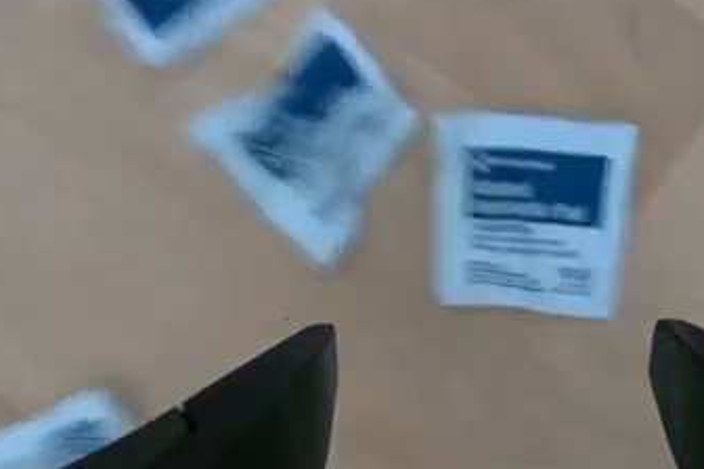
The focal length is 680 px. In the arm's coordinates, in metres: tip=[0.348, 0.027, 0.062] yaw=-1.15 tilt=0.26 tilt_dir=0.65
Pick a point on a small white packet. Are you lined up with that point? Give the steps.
Small white packet: at (533, 189)
Spot straight below the gripper: (483, 279)
Offset right in the image ≈ 0.012 m
Offset up in the image ≈ 0.023 m
Image right, in the arm's axes = (cos(yaw), sin(yaw)) = (cos(-1.15), sin(-1.15)) = (0.408, -0.913)
Image up, in the arm's axes = (-sin(yaw), cos(yaw)) = (0.913, 0.408)
Move = offset right × image right + offset up × image up = 0.012 × (0.408, -0.913) + 0.023 × (0.913, 0.408) = (0.026, -0.002) m
Target = tip + move = (0.348, 0.027) + (0.026, -0.002) = (0.374, 0.025) m
Length of the move = √(0.026² + (-0.002)²) = 0.026 m
Lined up (within 0.02 m)? 0.026 ≥ 0.02, so no
